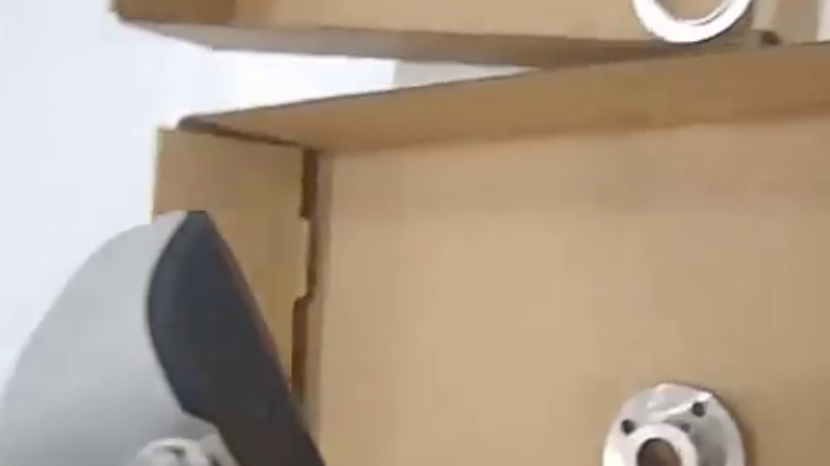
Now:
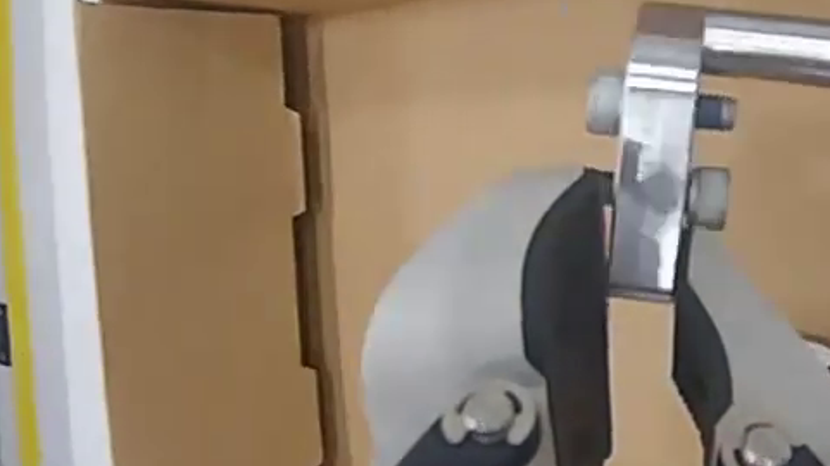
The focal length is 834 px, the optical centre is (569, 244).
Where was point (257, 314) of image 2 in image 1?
hidden
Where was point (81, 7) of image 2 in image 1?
[162, 132]
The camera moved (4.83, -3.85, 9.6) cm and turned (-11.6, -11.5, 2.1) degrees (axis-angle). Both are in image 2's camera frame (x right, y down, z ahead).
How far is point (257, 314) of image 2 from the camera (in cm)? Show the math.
Same point in image 1: hidden, so can't triangulate
Depth ≈ 27.6 cm
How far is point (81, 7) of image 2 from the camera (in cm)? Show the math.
Same point in image 1: (162, 132)
Lens distortion: too large to triangulate
Depth ≈ 23.9 cm
